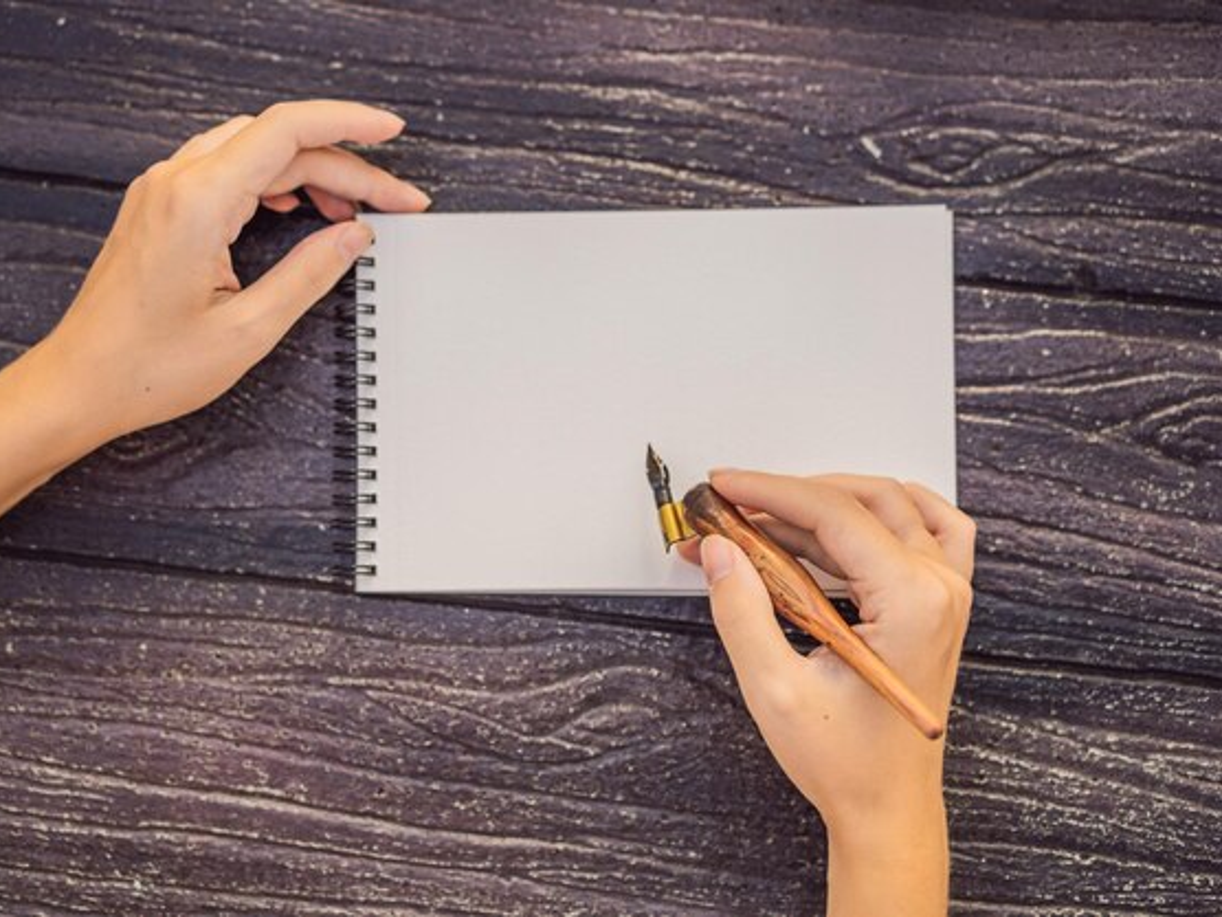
Q1. Give me the width of the calligraphy pen near (781,586), please.
A1. approx. 18 mm

Q2. How long is the calligraphy pen near (781,586) in actual size?
A2. approx. 156 mm

Q3. Can you measure the calligraphy pen near (781,586) to the metal spiral binding near (357,421)?
A3. approx. 196 mm

